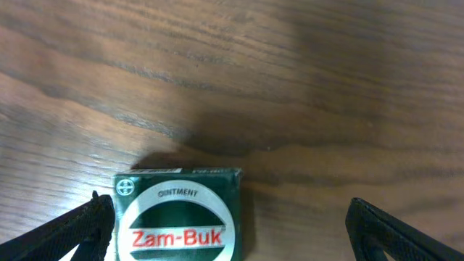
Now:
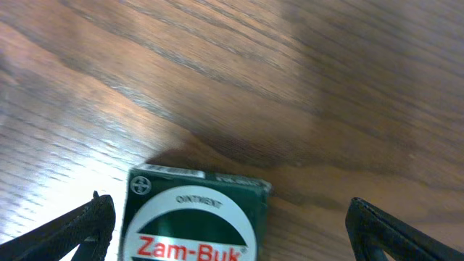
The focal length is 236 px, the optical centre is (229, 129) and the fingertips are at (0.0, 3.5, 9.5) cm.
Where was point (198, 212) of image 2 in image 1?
[178, 202]
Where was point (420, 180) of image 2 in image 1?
[381, 144]
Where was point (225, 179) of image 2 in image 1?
[200, 171]
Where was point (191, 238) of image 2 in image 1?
[175, 226]
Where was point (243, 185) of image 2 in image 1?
[215, 173]
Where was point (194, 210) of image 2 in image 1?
[175, 201]
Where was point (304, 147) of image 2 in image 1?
[271, 132]
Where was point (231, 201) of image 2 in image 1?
[206, 189]
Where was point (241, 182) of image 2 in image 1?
[214, 171]
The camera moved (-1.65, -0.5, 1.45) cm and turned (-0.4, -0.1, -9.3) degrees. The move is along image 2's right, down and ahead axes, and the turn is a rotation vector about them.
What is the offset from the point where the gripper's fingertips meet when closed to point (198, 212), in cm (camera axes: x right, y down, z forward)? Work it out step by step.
Match in image 1: (178, 202)
Lens distortion: small
Without the rotation = (178, 202) rotated by (0.4, 0.1, 9.3) degrees = (168, 191)
Disparity in x = 168 - 198 = -30 px
Pixels from centre = 168 - 229 = -61 px
Depth = (focal length × move right - pixels from centre × move ahead) / disparity = (236 × (-1.65) - (-61) × 1.45) / (-30) = (-389.4 - (-88.45)) / (-30) = -300.95 / (-30) = 10.0 cm
Right of the camera = (x - centre x) × depth / focal length = (198 - 229) × 10.0 / 236 = -1.3 cm
Down from the camera = (y - centre y) × depth / focal length = (212 - 129) × 10.0 / 236 = 3.5 cm
Offset = (right, down, depth) - fingertips = (-1.3, 3.5, 10.0) - (0.0, 3.5, 9.5) = (-1.3, 0.0, 0.5) cm
Between the fingers? yes
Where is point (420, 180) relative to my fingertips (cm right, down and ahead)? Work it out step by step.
Match in image 1: (381, 144)
Lens distortion: small
Without the rotation = (381, 144) rotated by (0.4, 0.1, 9.3) degrees = (377, 167)
Disparity in x = 377 - 420 = -43 px
Pixels from centre = 377 - 229 = 148 px
Depth = (focal length × move right - pixels from centre × move ahead) / disparity = (236 × (-1.65) - 148 × 1.45) / (-43) = (-389.4 - 214.6) / (-43) = -604 / (-43) = 14.0 cm
Right of the camera ≈ 11.5 cm
Down from the camera ≈ 3.1 cm
Offset = (right, down, depth) - fingertips = (11.5, 3.1, 14.0) - (0.0, 3.5, 9.5) = (11.5, -0.4, 4.5) cm
Between the fingers? no
